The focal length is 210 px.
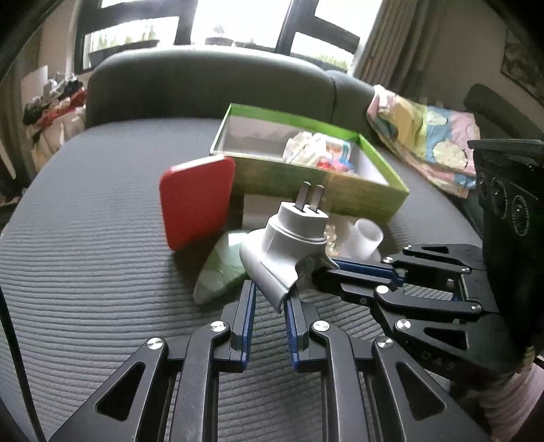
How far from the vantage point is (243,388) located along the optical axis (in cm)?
11.7

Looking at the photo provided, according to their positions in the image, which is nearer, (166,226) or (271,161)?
(166,226)

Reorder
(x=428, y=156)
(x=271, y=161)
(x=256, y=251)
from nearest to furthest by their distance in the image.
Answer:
(x=256, y=251), (x=271, y=161), (x=428, y=156)

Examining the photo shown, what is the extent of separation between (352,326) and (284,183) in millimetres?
170

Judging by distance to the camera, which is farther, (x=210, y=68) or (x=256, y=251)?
(x=210, y=68)

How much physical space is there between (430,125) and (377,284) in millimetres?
948

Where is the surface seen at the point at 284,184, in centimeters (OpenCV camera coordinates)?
(1.4, -4.2, 24.1)

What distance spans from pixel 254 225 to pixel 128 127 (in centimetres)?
39.8

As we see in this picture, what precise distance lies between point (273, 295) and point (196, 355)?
52 millimetres

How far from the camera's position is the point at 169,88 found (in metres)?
0.427

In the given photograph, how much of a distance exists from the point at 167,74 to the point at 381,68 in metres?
1.163

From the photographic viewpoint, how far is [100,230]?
0.177 metres

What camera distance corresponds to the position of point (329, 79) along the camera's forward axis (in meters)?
0.573

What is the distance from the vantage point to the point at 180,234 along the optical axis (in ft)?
0.595

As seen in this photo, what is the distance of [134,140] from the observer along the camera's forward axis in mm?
320

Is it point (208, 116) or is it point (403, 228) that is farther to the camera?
point (208, 116)

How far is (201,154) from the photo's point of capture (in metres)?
0.326

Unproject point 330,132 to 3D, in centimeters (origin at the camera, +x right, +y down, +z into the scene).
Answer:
(12.0, -18.4, 39.6)

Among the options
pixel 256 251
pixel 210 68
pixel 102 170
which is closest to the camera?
pixel 256 251

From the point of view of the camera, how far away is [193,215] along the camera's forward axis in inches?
7.01

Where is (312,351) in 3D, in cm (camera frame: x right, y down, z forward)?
(1.5, 4.9, 6.7)

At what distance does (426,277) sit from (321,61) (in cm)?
149.8

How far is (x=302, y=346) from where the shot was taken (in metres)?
0.070
